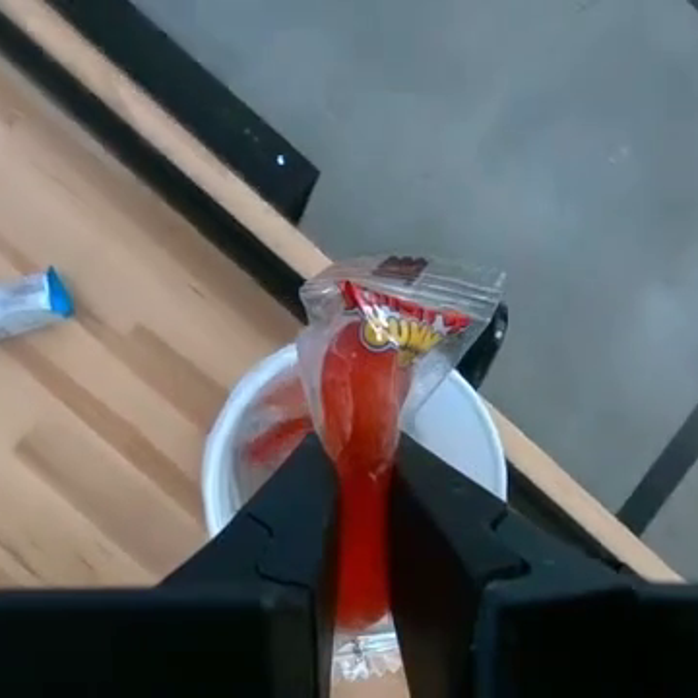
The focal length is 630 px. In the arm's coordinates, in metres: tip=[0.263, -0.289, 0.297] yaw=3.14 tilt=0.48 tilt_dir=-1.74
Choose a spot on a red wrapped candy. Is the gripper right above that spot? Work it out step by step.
Red wrapped candy: at (371, 398)
Going straight down, the gripper lands at: (281, 429)
Gap right in the picture ≈ -0.003 m
Gap up in the picture ≈ 0.009 m
Picture right, in the arm's axes = (cos(yaw), sin(yaw)) = (cos(3.14), sin(3.14)) = (-1.000, 0.002)
Picture up, in the arm's axes = (-sin(yaw), cos(yaw)) = (-0.002, -1.000)
Move = gap right * picture right + gap up * picture up = -0.003 * (-1.000, 0.002) + 0.009 * (-0.002, -1.000) = (0.003, -0.009) m
Target = tip + move = (0.263, -0.289) + (0.003, -0.009) = (0.266, -0.298) m
Distance to move = sqrt(0.003^2 + (-0.009)^2) = 0.009 m
Lined up (within 0.02 m)? 0.009 < 0.02, so yes
